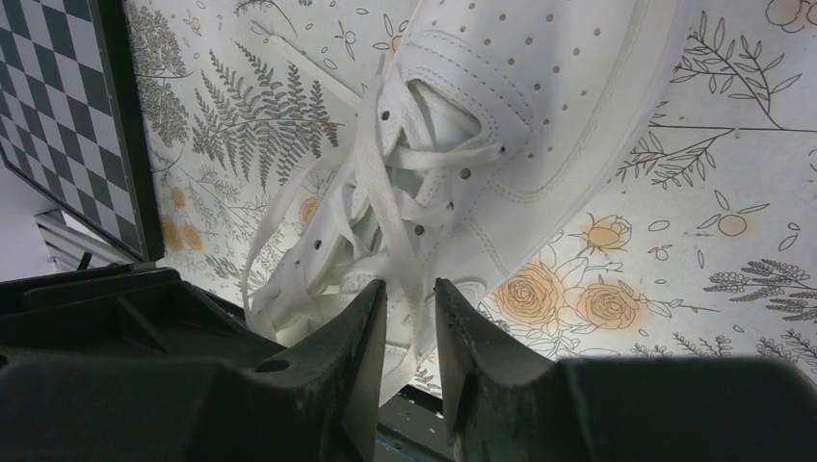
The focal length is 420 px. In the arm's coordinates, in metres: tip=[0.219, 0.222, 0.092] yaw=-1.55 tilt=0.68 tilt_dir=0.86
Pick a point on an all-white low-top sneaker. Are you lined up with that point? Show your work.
All-white low-top sneaker: at (503, 115)
Where the gripper would land, going straight down: (410, 286)
Error right in the picture ~ 0.022 m
Error up in the picture ~ 0.059 m
Picture right, in the arm's axes = (cos(yaw), sin(yaw)) = (cos(-1.55), sin(-1.55)) = (0.021, -1.000)
Picture up, in the arm's axes = (-sin(yaw), cos(yaw)) = (1.000, 0.021)
Move = error right * picture right + error up * picture up = 0.022 * (0.021, -1.000) + 0.059 * (1.000, 0.021) = (0.059, -0.021) m
New position = tip + move = (0.219, 0.222) + (0.059, -0.021) = (0.278, 0.201) m
Length of the move = sqrt(0.059**2 + (-0.021)**2) = 0.063 m
Lined up (within 0.02 m)? 0.063 >= 0.02, so no
